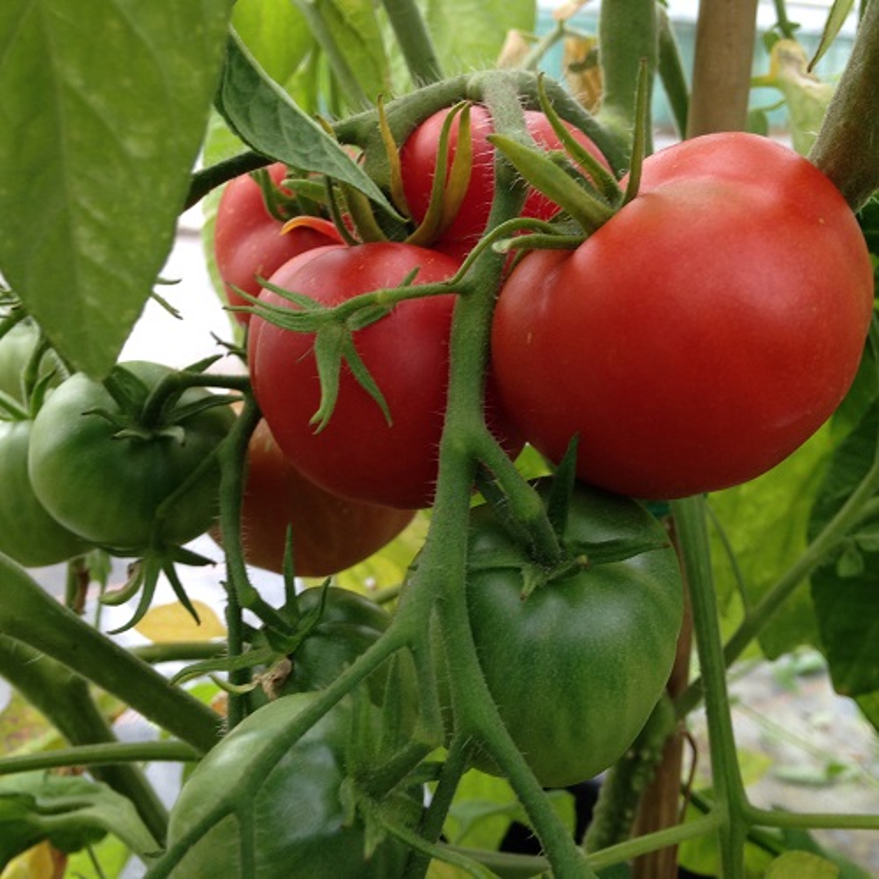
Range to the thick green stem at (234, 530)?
405 mm.
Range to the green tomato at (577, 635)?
348 mm.
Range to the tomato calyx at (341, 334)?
363 mm.
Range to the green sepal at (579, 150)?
355 mm.
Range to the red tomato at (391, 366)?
382 mm.
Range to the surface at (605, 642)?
349 mm.
